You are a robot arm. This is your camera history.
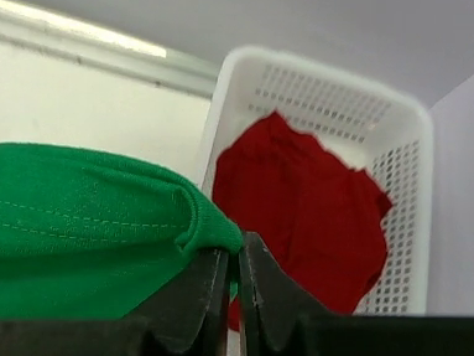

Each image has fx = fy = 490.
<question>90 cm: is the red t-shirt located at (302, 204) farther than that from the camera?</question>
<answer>no</answer>
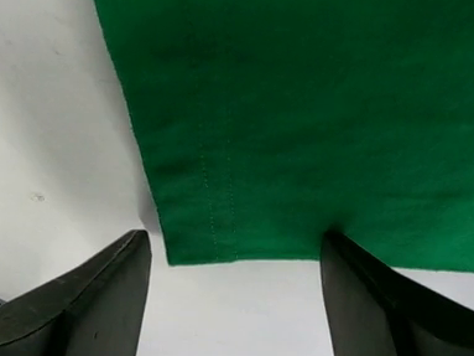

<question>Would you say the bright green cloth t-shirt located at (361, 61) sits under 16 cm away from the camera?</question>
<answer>yes</answer>
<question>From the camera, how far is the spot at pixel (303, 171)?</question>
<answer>11.3 cm</answer>
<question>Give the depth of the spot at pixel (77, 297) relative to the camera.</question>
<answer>9.1 cm</answer>
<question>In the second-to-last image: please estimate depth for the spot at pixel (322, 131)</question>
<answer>65.4 cm</answer>
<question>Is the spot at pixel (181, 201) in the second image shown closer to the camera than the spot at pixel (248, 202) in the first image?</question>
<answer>yes</answer>
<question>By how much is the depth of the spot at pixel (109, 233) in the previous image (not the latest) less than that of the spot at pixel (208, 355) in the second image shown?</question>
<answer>15.8 cm</answer>
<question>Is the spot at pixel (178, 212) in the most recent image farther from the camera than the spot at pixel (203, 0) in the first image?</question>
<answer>no</answer>
